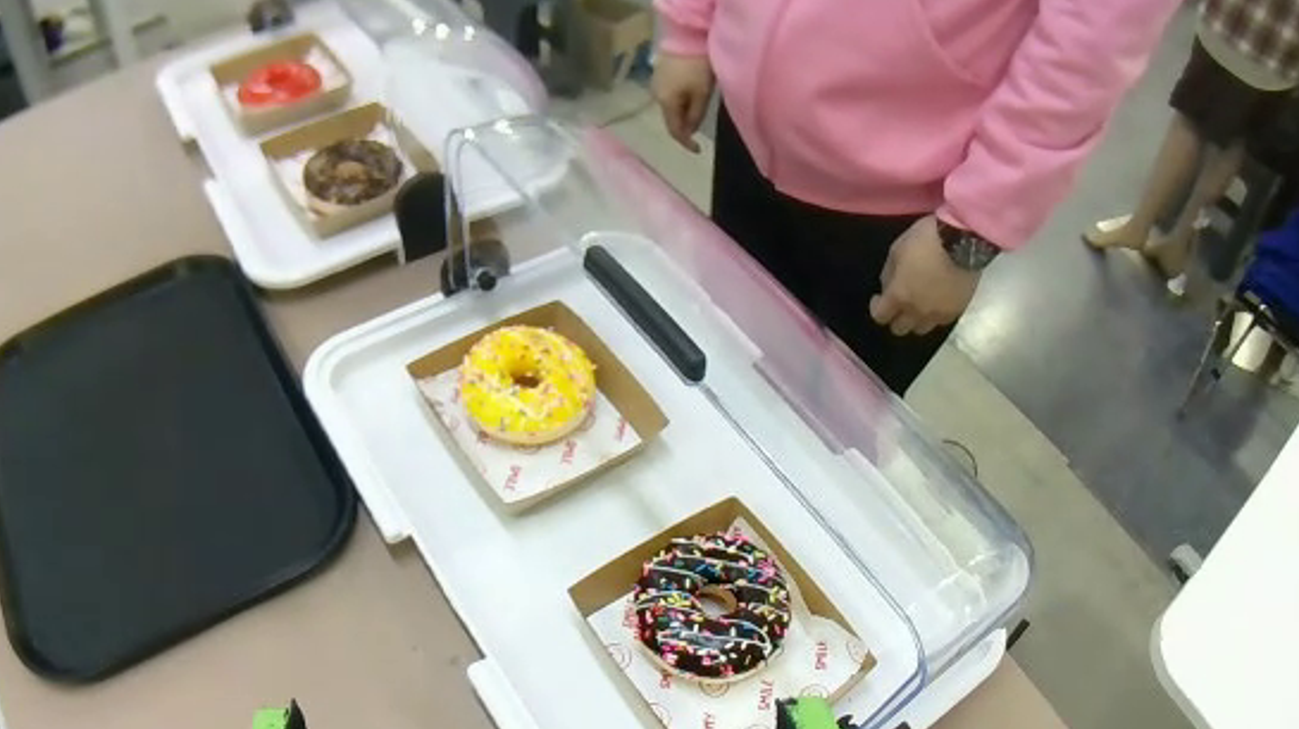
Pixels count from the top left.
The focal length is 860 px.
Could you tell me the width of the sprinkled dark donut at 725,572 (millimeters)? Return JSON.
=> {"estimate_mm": 93}
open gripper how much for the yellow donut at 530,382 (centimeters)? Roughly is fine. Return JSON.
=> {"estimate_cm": 9}
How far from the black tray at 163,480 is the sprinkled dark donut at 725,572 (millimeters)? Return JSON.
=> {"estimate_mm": 396}
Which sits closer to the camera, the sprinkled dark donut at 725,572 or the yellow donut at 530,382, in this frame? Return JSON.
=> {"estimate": "sprinkled dark donut"}
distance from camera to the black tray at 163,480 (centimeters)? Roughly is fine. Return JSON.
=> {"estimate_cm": 57}
